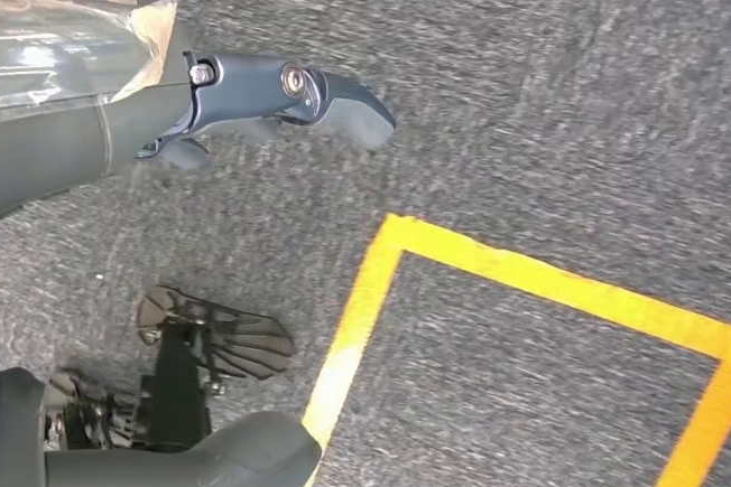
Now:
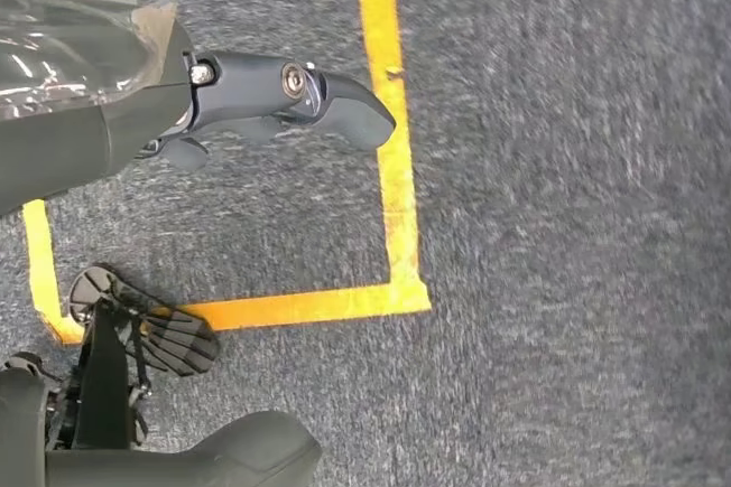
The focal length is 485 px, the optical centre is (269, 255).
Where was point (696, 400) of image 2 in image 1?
out of view
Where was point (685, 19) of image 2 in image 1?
out of view
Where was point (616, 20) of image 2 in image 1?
out of view
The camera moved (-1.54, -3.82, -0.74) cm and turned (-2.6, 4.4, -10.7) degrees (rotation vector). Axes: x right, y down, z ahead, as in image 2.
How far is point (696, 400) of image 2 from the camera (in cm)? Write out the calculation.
Same point in image 1: out of view, so can't triangulate
Depth ≈ 42.2 cm
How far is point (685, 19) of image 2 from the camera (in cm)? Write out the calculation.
Same point in image 1: out of view, so can't triangulate
Depth ≈ 36.0 cm
